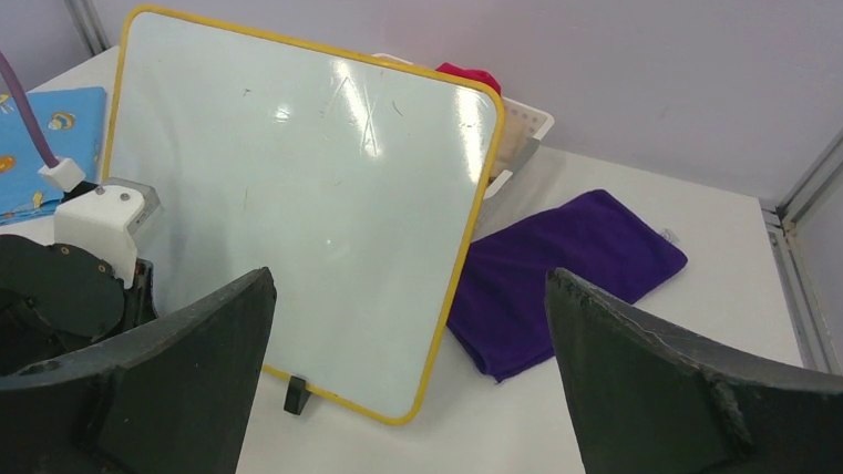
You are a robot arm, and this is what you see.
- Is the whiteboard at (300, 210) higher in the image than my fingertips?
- Yes
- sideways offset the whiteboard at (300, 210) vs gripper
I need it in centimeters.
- Left by 9.2 centimeters
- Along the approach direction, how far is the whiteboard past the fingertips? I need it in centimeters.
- 17.9 centimeters
